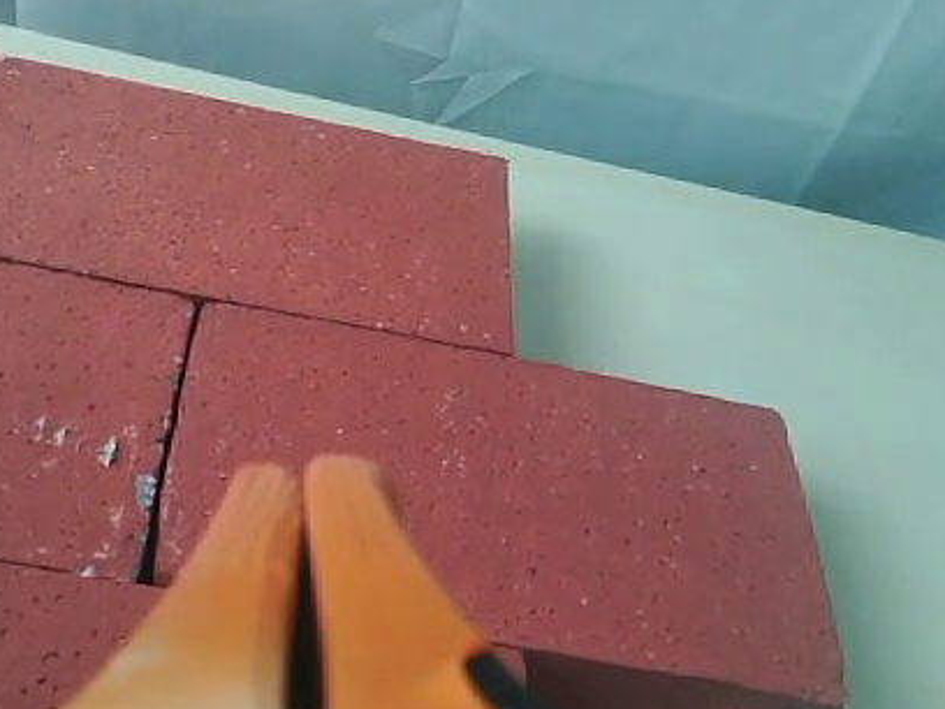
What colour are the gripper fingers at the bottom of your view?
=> The gripper fingers are orange.
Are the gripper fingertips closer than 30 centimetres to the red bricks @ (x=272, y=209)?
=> no
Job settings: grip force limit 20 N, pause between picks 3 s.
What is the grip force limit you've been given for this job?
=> 20 N
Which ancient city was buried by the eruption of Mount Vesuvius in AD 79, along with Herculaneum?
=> Pompeii
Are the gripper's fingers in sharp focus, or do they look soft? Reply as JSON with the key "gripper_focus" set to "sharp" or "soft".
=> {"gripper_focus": "soft"}
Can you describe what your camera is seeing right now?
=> Orange gripper fingers are over several red bricks laid close together on a pale surface, with bluish, creased sheeting behind.
